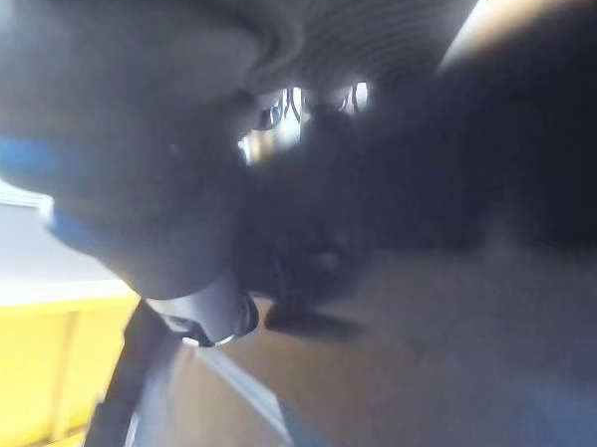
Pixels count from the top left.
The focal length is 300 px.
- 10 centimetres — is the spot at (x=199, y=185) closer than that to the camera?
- yes
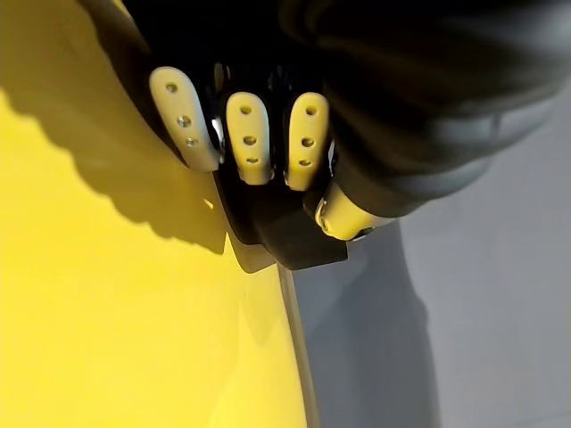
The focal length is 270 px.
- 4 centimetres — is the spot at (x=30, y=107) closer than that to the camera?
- no
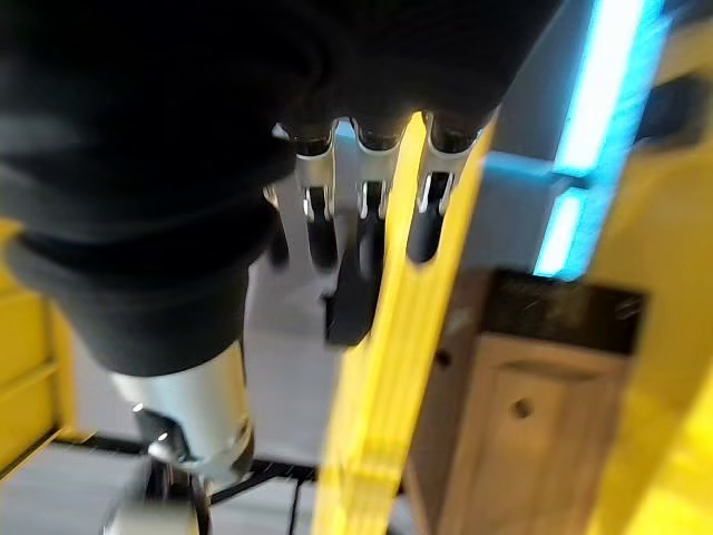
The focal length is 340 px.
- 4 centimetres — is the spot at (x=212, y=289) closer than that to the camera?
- no
